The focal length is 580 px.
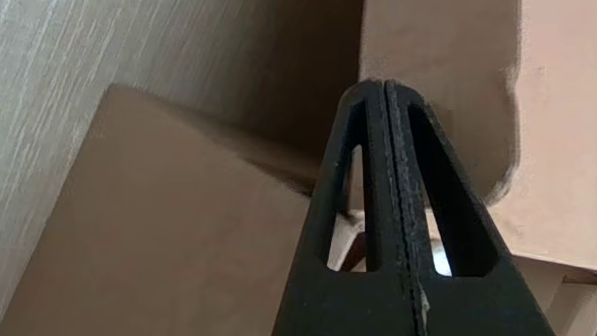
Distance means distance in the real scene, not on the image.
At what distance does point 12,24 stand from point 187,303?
13.1 cm

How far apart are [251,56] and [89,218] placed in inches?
4.83

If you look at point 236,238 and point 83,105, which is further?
point 83,105

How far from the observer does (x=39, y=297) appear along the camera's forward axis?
0.248 m

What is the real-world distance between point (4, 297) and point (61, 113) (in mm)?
82

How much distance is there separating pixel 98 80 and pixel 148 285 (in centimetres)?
9.9

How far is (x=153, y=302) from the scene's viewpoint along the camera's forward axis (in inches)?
8.10

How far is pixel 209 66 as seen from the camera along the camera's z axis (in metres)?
0.296

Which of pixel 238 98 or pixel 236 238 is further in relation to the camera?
pixel 238 98

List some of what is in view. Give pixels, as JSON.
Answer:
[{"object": "hinge", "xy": [383, 87]}]

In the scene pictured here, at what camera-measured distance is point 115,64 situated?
261 mm

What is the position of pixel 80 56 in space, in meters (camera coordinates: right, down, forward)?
(-0.093, -0.048, 0.249)

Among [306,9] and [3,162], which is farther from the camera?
[306,9]

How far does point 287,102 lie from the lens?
33.7cm

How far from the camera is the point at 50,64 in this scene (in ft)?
0.790

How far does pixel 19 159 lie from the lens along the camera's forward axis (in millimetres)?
243

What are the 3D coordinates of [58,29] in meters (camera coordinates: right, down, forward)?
(-0.099, -0.058, 0.241)

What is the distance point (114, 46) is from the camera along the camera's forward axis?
0.259 meters
